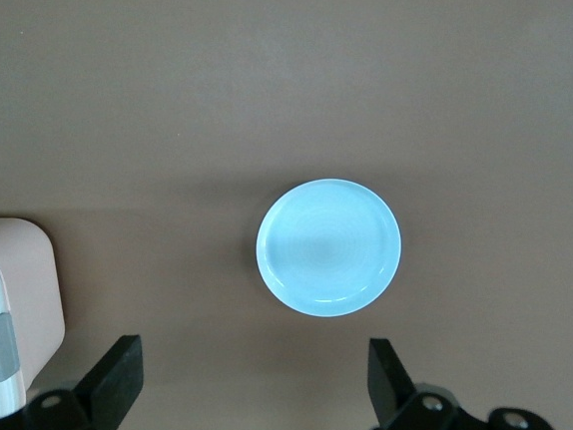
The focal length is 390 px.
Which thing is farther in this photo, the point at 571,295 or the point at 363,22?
the point at 571,295

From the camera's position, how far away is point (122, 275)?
0.516 meters

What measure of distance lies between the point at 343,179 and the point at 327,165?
0.027m

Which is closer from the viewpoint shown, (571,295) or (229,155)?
(229,155)

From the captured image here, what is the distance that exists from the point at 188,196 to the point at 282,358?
26.3cm

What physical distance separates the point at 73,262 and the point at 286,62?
38.0 centimetres

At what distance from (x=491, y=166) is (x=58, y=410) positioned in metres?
0.520

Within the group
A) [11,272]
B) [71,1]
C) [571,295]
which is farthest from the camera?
[571,295]

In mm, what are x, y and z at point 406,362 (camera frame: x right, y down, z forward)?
(172, 212, 556)

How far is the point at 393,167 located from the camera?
19.32 inches

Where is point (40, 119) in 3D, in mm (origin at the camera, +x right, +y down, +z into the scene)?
(-302, -118, 466)

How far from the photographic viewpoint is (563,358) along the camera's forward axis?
561 millimetres

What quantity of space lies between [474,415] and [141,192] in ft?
1.898

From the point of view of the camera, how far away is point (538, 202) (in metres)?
0.506

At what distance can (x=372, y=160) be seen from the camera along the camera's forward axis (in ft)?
1.601

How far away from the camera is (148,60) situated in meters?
0.454

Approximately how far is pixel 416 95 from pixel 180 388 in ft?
1.685

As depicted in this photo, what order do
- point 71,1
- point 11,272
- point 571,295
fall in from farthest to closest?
1. point 571,295
2. point 71,1
3. point 11,272

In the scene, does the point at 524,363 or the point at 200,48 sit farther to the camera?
the point at 524,363

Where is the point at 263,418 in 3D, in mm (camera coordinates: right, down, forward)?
(-35, 300, 572)

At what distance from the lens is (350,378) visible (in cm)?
56.0

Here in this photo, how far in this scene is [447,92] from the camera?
0.471 metres

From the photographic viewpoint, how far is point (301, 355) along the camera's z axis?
55.0 cm
